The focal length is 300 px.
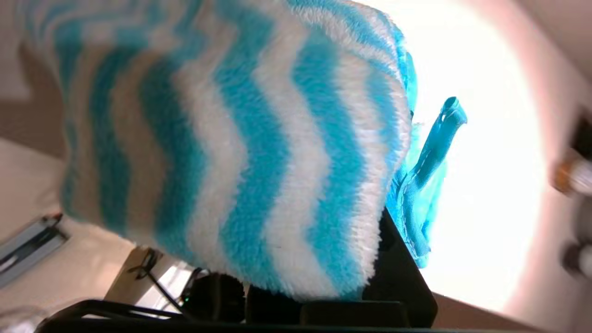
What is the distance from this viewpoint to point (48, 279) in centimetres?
88.1

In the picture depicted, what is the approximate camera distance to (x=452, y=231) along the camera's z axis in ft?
1.744

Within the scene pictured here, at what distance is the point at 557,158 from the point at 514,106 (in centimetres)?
18.9

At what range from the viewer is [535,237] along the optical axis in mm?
637

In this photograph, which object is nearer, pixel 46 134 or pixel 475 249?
pixel 46 134

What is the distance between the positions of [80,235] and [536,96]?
1197 mm

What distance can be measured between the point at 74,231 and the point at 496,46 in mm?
1136

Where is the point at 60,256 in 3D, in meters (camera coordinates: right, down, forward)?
(-0.701, 0.254, 0.880)

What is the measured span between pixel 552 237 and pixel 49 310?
1.356 m

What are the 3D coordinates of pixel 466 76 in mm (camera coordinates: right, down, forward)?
(281, -156, 496)

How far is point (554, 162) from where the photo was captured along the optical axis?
2.050ft

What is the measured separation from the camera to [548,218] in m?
0.645

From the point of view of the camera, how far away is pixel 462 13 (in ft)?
1.558

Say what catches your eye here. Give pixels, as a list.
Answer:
- cloth [240, 152]

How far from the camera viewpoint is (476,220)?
0.555 meters

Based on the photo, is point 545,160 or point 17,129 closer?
point 17,129

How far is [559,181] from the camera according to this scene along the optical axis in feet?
2.017

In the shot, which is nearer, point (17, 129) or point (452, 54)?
point (17, 129)
